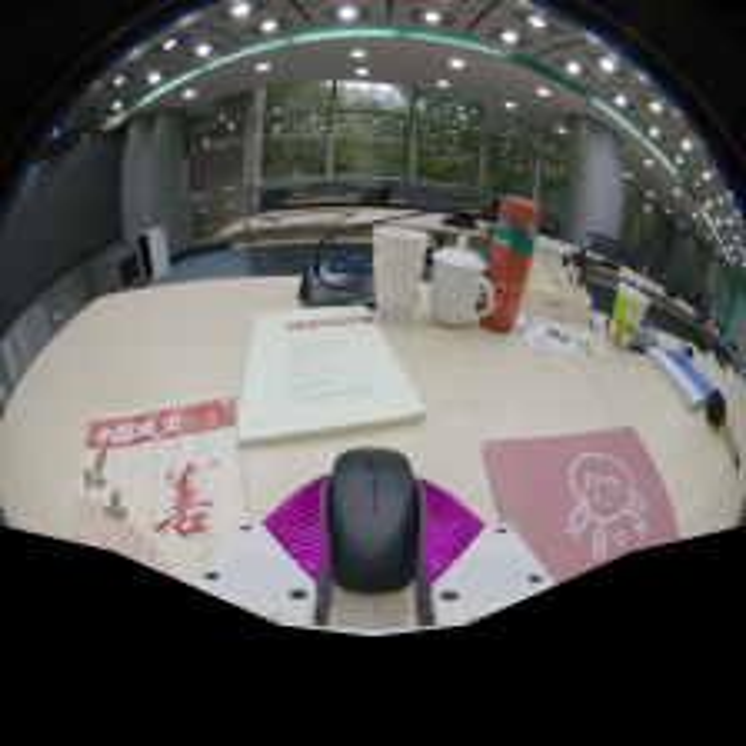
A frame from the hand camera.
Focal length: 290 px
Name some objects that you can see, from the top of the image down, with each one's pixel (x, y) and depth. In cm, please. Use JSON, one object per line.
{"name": "red thermos bottle", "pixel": [514, 238], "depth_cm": 36.4}
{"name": "white ceramic mug", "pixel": [457, 274], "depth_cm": 39.3}
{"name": "black desktop microphone base", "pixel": [321, 284], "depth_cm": 50.0}
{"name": "white paper cup", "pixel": [397, 291], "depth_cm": 41.4}
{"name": "beige tissue box", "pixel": [547, 291], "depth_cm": 52.4}
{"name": "colorful sticker sheet", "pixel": [577, 341], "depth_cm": 45.9}
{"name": "white paper booklet", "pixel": [308, 371], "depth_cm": 32.9}

